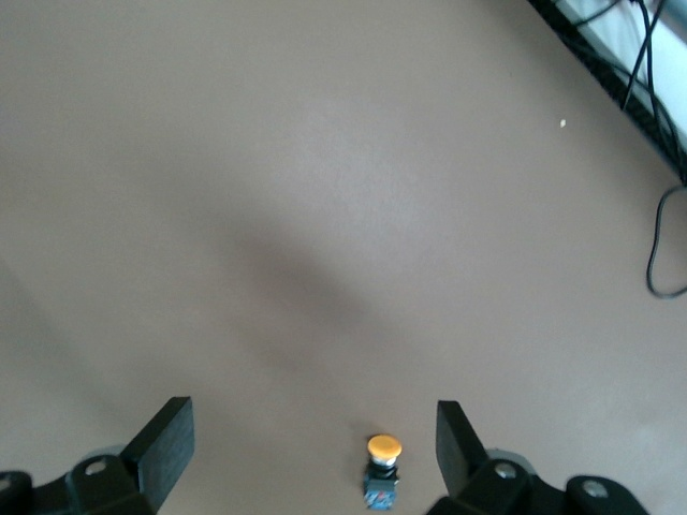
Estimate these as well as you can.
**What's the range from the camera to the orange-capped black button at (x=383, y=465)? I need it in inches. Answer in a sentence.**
The orange-capped black button at (x=383, y=465) is at a depth of 18.9 in.

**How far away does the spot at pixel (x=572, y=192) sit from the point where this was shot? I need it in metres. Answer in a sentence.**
The estimated depth of the spot at pixel (x=572, y=192) from the camera is 0.475 m.

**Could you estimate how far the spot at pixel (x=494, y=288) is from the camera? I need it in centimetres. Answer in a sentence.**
Looking through the camera, the spot at pixel (x=494, y=288) is about 48.7 cm away.

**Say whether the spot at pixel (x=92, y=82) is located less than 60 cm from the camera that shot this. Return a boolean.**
true

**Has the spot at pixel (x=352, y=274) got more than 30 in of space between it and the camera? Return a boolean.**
false

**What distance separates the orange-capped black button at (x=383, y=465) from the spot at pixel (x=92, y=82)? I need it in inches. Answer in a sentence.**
The segment joining the orange-capped black button at (x=383, y=465) and the spot at pixel (x=92, y=82) has a length of 21.1 in.

